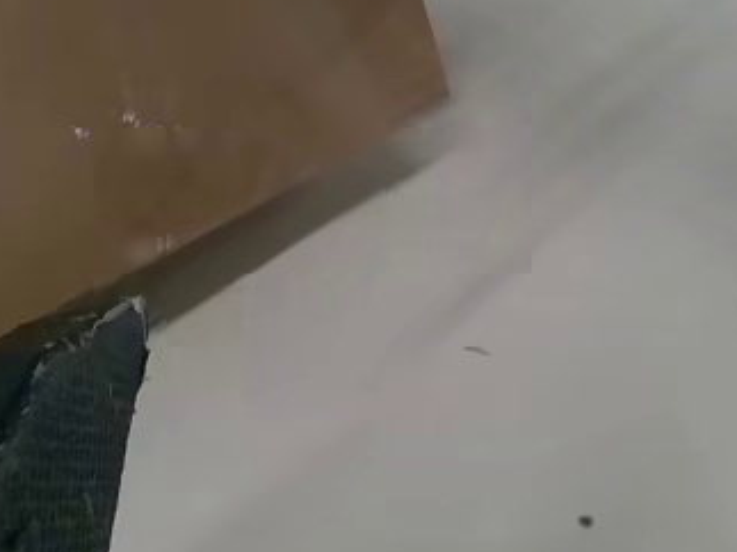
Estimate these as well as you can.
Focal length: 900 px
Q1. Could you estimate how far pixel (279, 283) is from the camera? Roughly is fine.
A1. about 256 mm

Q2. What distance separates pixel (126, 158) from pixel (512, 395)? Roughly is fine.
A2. about 114 mm

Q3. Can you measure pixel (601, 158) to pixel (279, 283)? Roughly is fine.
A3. about 128 mm

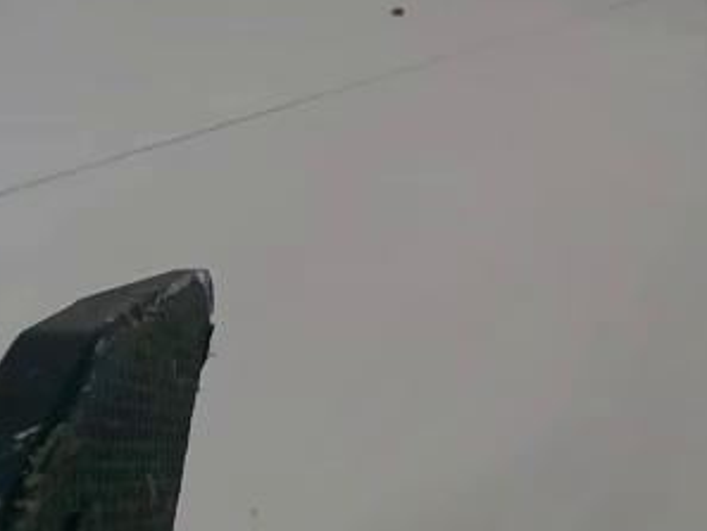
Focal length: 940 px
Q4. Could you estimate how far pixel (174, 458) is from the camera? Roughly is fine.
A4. about 96 mm

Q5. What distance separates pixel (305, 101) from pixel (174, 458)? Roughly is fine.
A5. about 217 mm

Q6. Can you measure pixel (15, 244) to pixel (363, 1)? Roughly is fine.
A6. about 162 mm

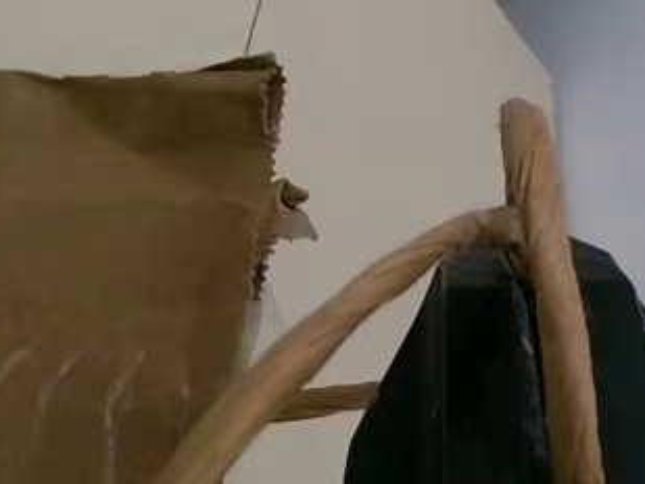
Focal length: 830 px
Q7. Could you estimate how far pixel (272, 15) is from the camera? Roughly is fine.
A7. about 444 mm

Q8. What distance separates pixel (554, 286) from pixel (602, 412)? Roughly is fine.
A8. about 12 mm

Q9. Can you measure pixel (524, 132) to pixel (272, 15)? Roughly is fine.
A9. about 379 mm

